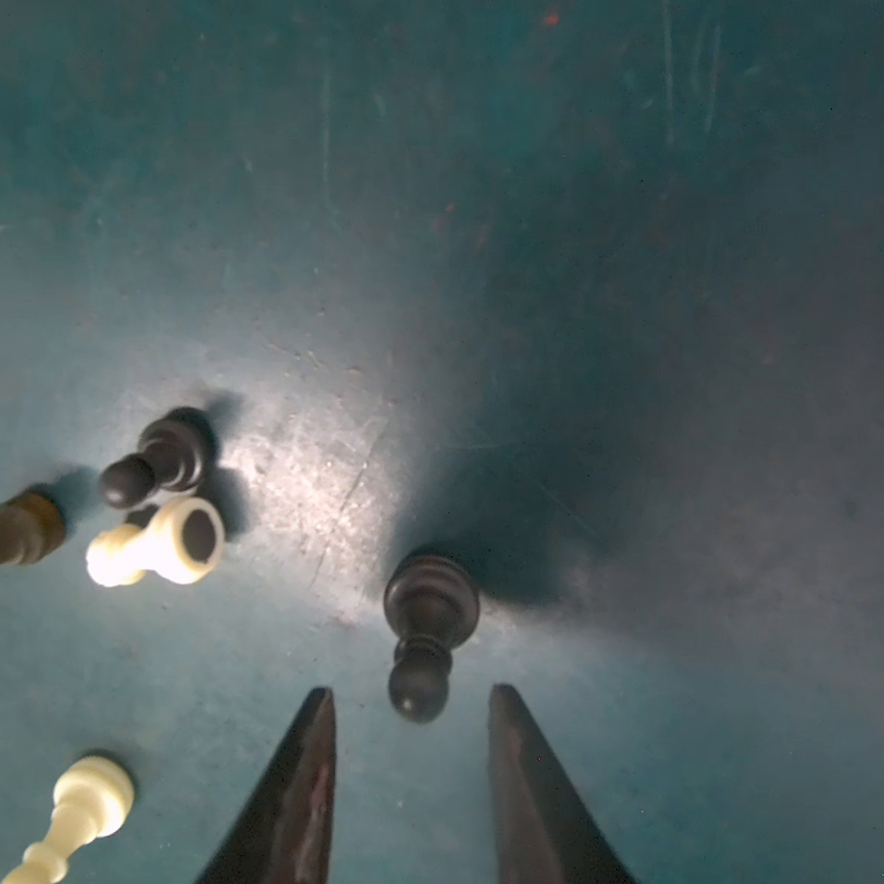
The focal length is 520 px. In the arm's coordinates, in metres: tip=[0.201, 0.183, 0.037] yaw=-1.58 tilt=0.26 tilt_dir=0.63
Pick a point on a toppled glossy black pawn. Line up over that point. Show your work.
Toppled glossy black pawn: at (426, 614)
Going straight down, the gripper lands at: (399, 723)
Gap right in the picture ≈ 0.003 m
Gap up in the picture ≈ 0.013 m
Picture right, in the arm's axes = (cos(yaw), sin(yaw)) = (cos(-1.58), sin(-1.58)) = (-0.009, -1.000)
Picture up, in the arm's axes = (-sin(yaw), cos(yaw)) = (1.000, -0.009)
Move = gap right × picture right + gap up × picture up = 0.003 × (-0.009, -1.000) + 0.013 × (1.000, -0.009) = (0.013, -0.003) m
New position = tip + move = (0.201, 0.183) + (0.013, -0.003) = (0.214, 0.180) m
Distance to move = √(0.013² + (-0.003)²) = 0.013 m
Lined up before moving (within 0.02 m)? 0.013 < 0.02, so yes
